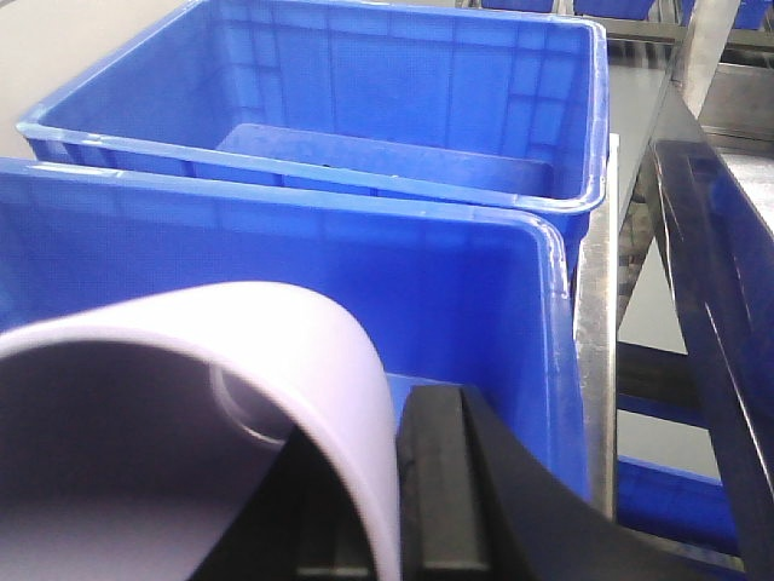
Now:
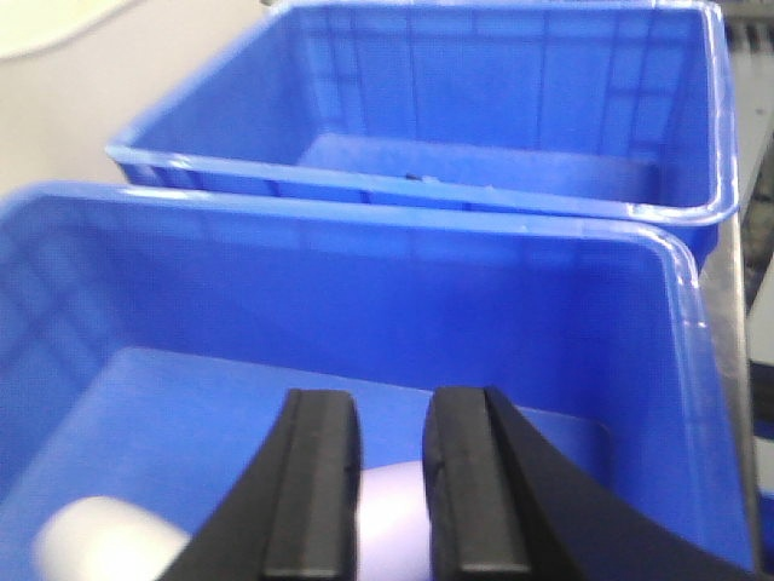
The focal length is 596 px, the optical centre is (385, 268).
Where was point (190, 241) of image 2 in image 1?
[103, 218]
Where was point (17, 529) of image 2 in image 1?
out of view
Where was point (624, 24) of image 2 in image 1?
[524, 36]
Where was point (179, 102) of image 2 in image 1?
[93, 81]
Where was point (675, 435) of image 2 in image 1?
[538, 386]
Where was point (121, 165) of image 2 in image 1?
[32, 141]
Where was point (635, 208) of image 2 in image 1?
[518, 198]
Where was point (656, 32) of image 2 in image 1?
[550, 44]
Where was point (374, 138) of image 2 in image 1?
[292, 129]
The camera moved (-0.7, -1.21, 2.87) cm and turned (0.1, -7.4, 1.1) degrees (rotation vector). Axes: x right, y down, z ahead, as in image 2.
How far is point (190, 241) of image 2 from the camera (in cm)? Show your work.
Same point in image 1: (103, 218)
Lens distortion: small
Without the rotation = (103, 218) rotated by (-0.1, 7.4, -1.1) degrees = (191, 226)
Parallax in y = 226 - 241 = -15 px
Pixels from centre = 226 - 268 = -42 px
Depth = (focal length × move down - pixels from centre × move ahead) / parallax = (596 × (-1.21) - (-42) × 2.87) / (-15) = (-721.16 - (-120.54)) / (-15) = -600.62 / (-15) = 40.0 cm
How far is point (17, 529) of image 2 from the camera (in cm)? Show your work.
Same point in image 1: out of view, so can't triangulate
Depth by eye ≈ 39.5 cm
